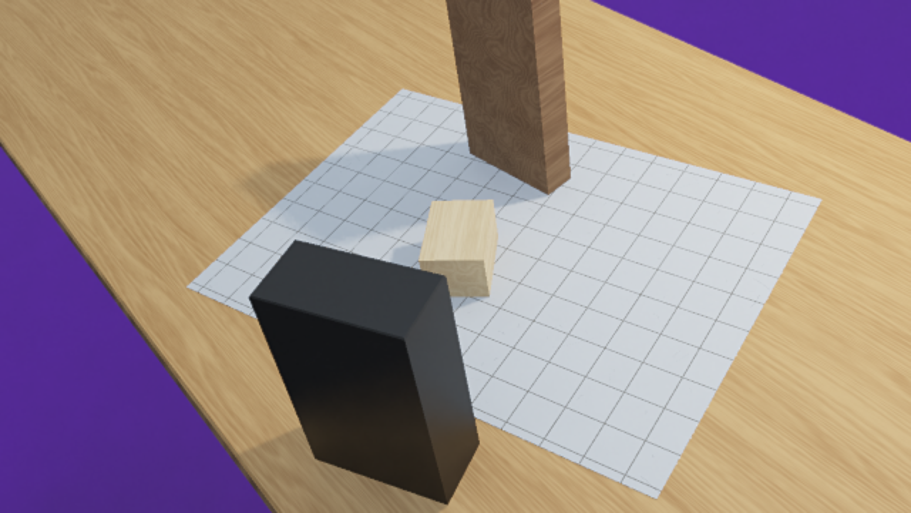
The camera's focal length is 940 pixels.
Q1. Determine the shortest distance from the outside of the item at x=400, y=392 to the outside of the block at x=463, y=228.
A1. 3.8 inches.

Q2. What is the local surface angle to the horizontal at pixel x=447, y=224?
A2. 0°.

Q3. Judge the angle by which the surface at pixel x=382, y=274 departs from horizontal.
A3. 0°.

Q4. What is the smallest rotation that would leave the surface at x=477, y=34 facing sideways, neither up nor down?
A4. 0°.

